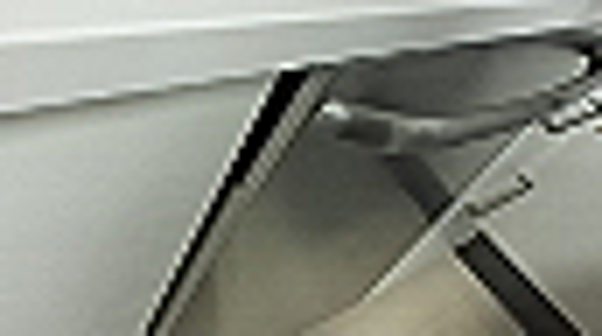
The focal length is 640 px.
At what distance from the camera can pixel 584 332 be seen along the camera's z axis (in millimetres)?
1536

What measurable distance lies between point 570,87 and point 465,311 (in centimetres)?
101.0

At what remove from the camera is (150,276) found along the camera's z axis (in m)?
0.565

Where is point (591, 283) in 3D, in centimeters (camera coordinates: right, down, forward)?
(67.7, 26.9, 149.2)

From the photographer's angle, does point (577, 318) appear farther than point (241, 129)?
Yes

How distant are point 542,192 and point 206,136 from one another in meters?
1.251

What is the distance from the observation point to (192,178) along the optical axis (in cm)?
47.0

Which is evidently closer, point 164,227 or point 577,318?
point 164,227

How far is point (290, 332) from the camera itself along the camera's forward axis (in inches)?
44.05

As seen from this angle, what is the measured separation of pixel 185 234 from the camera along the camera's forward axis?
53.9 centimetres

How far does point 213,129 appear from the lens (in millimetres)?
434

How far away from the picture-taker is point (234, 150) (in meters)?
0.475

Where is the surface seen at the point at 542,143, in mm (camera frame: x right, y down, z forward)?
(468, -48, 1233)

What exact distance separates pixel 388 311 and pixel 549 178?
1.604 ft

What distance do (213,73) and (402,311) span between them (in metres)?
1.234

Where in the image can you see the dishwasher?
(311, 255)

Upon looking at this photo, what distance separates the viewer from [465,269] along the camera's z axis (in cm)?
169.4
